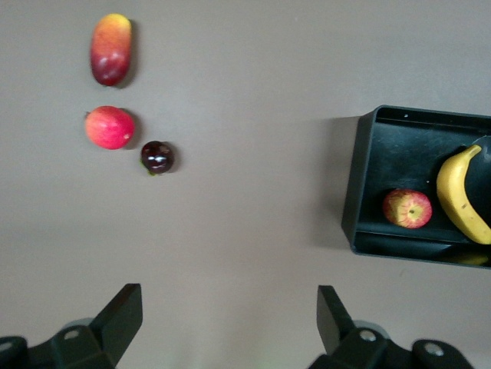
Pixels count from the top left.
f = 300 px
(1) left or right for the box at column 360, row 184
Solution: right
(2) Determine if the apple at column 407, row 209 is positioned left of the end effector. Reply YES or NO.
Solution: NO
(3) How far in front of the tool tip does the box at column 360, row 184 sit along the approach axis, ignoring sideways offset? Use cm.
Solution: about 32.5 cm
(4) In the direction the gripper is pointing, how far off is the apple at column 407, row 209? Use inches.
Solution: about 13.6 in
